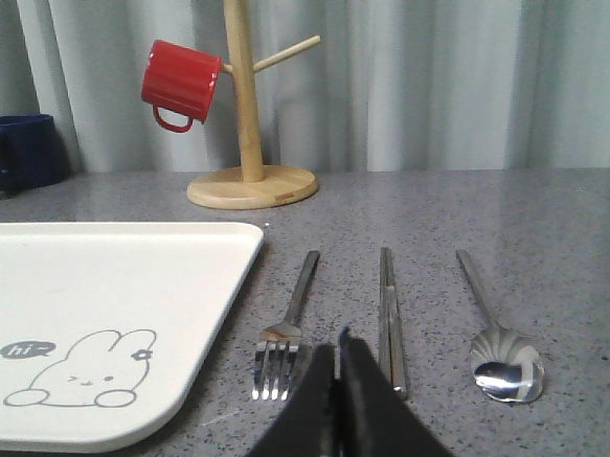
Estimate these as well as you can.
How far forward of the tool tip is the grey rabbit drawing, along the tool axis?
~14 cm
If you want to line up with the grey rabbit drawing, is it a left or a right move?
left
